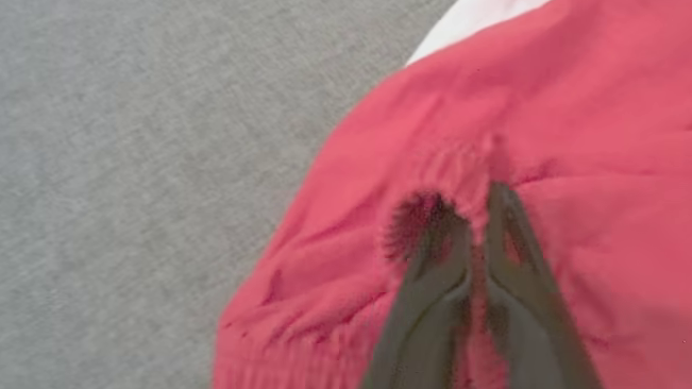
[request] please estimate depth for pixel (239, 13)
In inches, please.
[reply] around 7.3 inches
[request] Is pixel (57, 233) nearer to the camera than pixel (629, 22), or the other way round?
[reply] pixel (629, 22)
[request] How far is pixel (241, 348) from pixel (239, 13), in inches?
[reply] around 4.5 inches
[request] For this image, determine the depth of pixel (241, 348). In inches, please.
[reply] around 4.9 inches
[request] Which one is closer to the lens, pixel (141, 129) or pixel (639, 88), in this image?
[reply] pixel (639, 88)
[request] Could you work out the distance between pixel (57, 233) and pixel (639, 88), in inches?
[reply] around 6.4 inches
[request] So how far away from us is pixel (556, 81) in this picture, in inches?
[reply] around 4.9 inches
